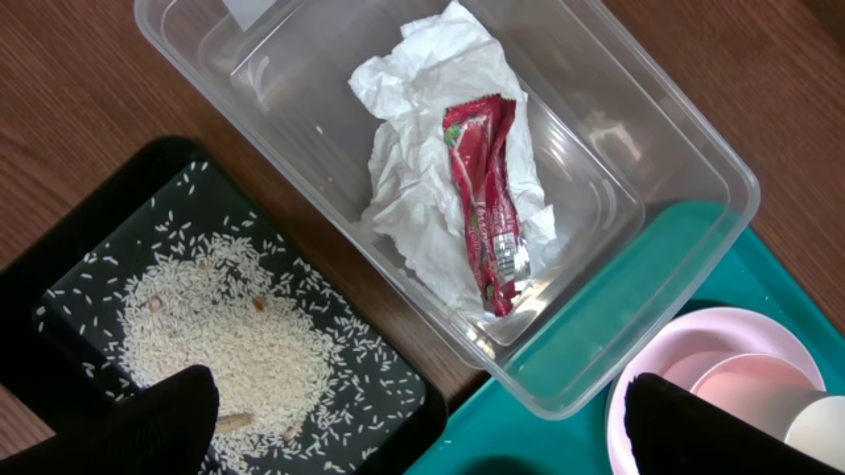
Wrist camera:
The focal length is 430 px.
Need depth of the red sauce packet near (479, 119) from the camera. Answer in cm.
27.1 cm
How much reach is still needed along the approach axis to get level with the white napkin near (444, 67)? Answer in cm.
24.2 cm
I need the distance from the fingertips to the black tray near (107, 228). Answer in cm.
30.6 cm
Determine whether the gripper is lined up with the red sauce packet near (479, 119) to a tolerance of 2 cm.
no
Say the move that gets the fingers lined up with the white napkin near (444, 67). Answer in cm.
right 1.4 cm / up 4.9 cm
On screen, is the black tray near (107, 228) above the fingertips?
yes
